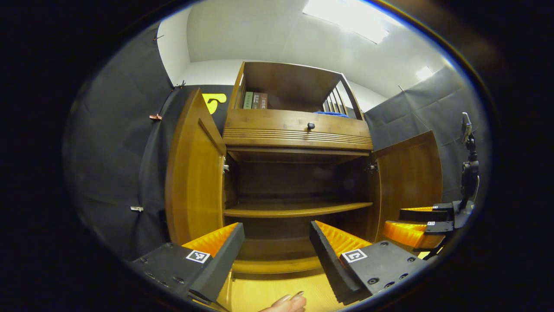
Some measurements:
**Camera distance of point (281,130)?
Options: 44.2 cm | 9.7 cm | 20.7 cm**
44.2 cm

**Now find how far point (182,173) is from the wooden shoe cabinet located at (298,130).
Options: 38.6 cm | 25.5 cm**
38.6 cm

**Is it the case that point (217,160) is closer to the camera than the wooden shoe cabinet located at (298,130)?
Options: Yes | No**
Yes

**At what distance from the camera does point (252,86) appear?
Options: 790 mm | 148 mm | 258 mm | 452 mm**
790 mm

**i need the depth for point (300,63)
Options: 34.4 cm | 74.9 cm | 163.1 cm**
163.1 cm

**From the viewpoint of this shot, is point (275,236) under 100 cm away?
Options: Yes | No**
Yes

